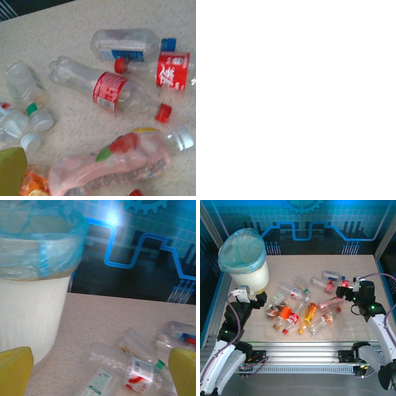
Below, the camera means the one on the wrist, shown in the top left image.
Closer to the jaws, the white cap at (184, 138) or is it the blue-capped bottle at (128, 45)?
The white cap.
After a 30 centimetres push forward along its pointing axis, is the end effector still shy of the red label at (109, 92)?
No.
